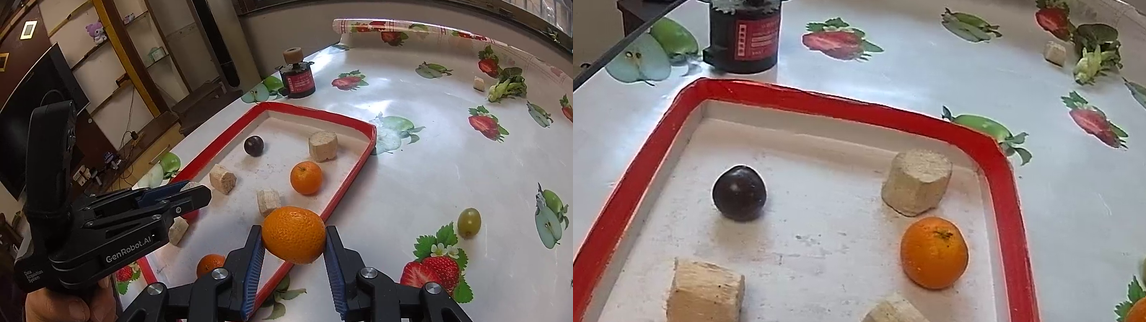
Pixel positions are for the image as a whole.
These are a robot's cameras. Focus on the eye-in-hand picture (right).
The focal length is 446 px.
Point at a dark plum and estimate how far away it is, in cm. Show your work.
Location: (738, 191)
Opposite edges: (718, 210), (761, 181)
Apparent size = √((761 - 718)² + (210 - 181)²) = 52 px
True size ≈ 2.7 cm
Distance = focal length × true size / apparent size = 446 × 2.7 / 52 = 23.2 cm
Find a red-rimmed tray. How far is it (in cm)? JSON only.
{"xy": [1011, 217], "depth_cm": 23.5}
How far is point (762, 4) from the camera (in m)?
0.312
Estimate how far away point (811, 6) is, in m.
0.451
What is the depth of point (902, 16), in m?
0.464
